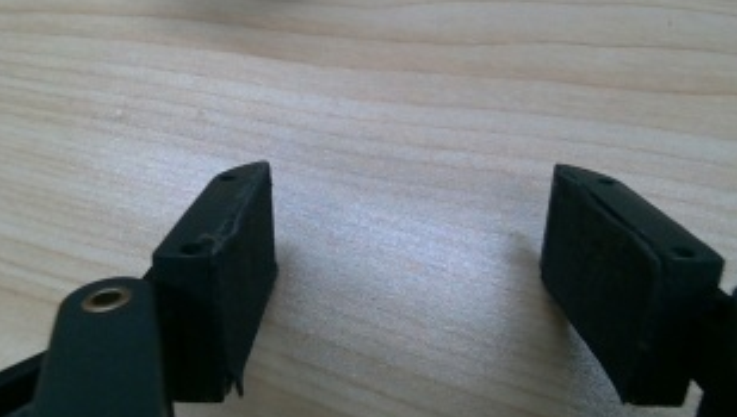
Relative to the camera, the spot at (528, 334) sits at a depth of 4.0in.
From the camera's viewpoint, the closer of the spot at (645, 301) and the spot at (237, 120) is the spot at (645, 301).
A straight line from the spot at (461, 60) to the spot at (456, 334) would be 2.8in long.
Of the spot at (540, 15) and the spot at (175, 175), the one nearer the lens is the spot at (175, 175).
